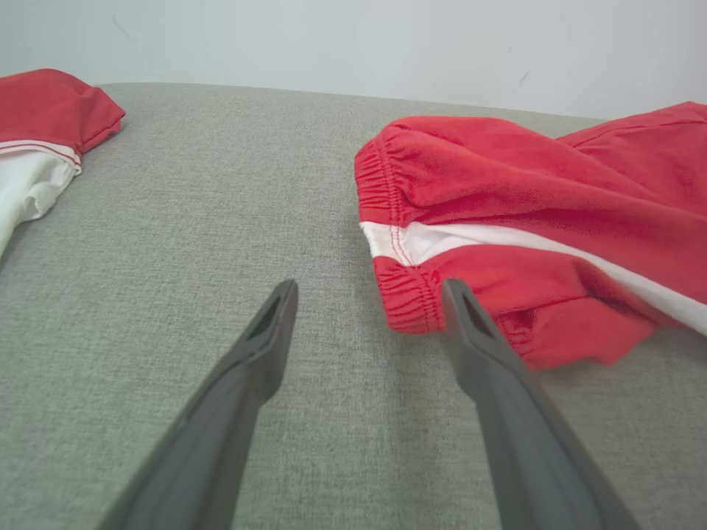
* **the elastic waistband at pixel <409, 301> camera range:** 13.3cm
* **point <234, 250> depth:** 19.1cm
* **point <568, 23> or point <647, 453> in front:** Point <647, 453>
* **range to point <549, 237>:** 15.1cm
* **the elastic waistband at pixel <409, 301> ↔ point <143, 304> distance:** 12.3cm
